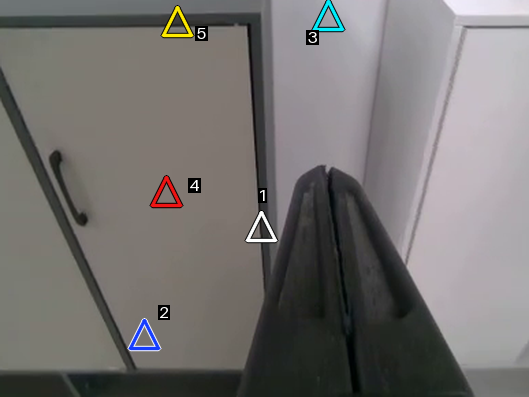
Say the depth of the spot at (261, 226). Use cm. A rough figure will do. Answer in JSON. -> {"answer_cm": 54}
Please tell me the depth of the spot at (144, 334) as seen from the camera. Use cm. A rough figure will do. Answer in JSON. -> {"answer_cm": 67}
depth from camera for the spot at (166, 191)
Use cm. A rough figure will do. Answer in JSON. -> {"answer_cm": 51}
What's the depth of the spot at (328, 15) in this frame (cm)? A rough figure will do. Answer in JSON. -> {"answer_cm": 65}
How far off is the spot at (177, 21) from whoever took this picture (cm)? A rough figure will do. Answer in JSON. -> {"answer_cm": 41}
